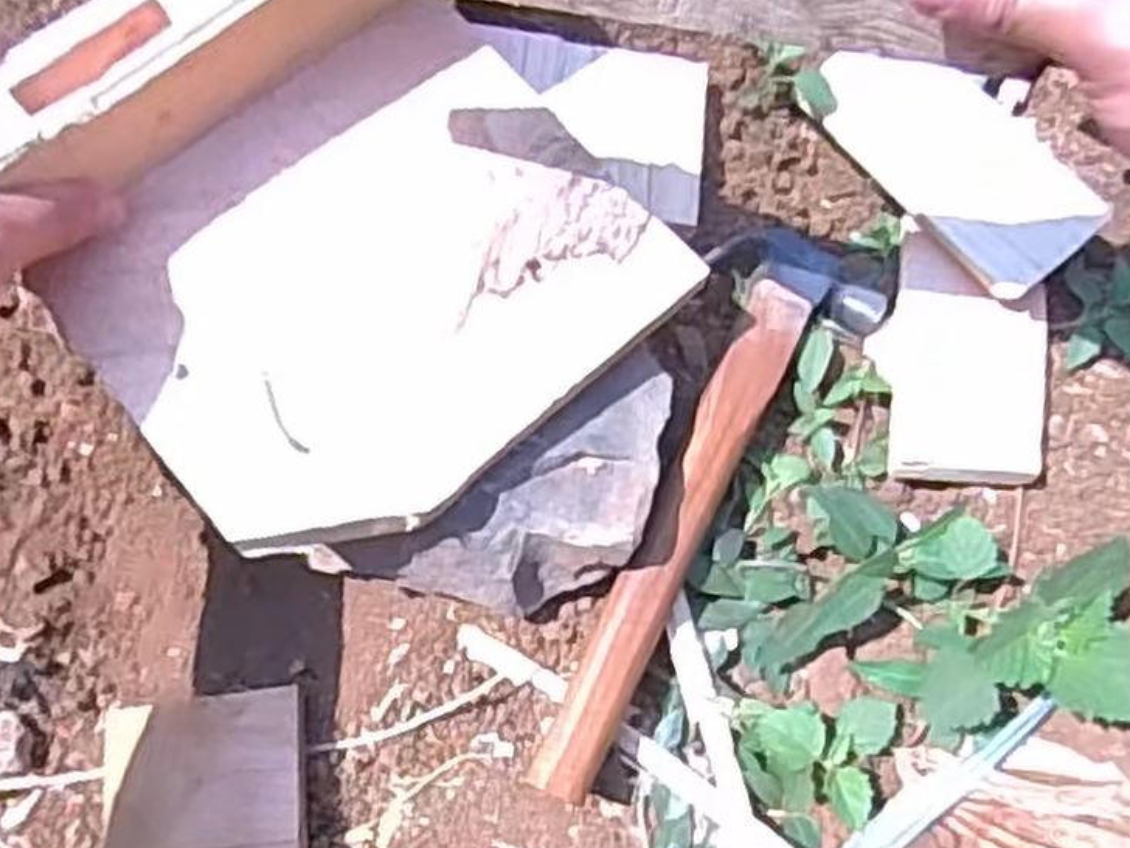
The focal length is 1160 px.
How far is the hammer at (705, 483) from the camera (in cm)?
51.9
